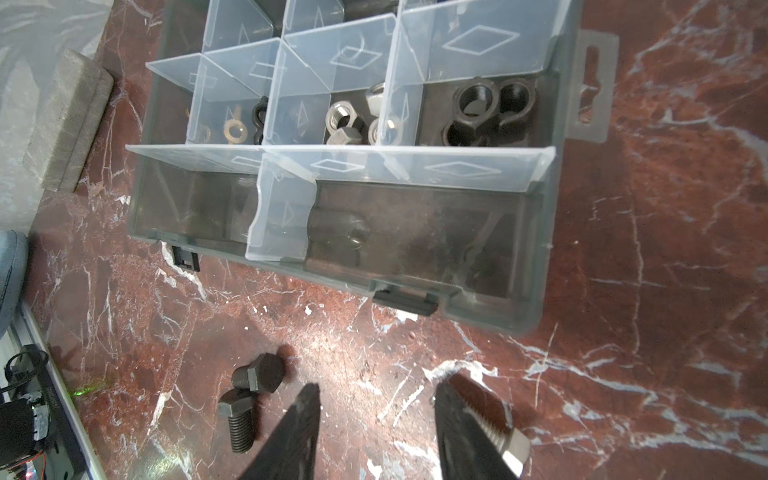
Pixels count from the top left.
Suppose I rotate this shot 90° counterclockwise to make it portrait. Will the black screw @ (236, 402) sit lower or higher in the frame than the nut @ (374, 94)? Lower
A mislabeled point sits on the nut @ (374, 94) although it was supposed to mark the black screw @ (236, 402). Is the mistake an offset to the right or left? Right
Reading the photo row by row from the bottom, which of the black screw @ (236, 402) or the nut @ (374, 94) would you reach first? The black screw
